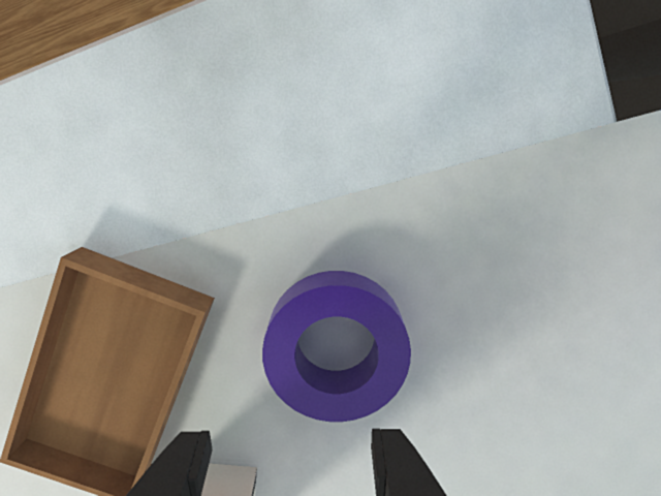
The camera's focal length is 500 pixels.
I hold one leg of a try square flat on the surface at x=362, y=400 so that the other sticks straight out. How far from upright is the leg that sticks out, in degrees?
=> 0 degrees
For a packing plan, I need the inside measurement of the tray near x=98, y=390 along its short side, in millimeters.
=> 51mm
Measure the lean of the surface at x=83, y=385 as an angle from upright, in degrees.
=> 90 degrees
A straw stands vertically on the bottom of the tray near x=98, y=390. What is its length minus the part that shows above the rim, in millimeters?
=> 14mm
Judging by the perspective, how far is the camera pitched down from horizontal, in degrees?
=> 76 degrees
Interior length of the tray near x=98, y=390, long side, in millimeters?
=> 88mm
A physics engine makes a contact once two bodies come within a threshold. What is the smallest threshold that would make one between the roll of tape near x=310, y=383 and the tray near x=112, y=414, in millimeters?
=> 24mm
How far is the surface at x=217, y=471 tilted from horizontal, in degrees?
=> 90 degrees
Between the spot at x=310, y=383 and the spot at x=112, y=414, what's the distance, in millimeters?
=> 90mm
